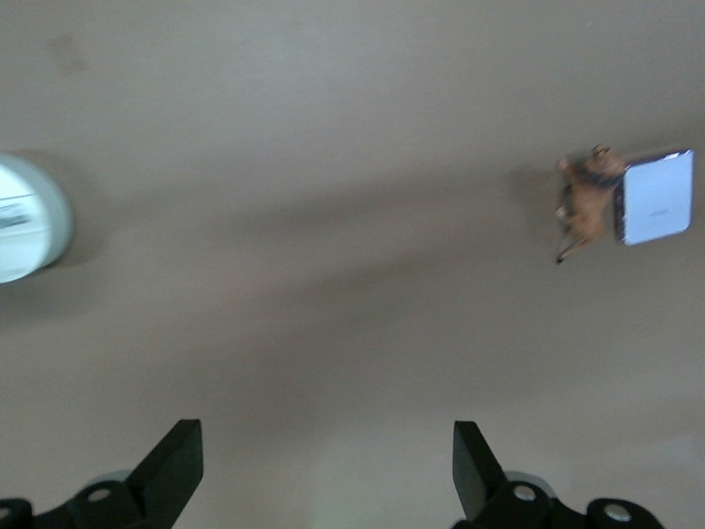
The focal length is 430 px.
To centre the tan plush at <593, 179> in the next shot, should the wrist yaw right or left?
Right
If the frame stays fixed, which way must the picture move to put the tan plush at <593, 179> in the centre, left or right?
Left
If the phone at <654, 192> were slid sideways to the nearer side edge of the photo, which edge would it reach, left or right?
Right
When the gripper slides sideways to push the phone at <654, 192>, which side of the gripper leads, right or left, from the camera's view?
Right
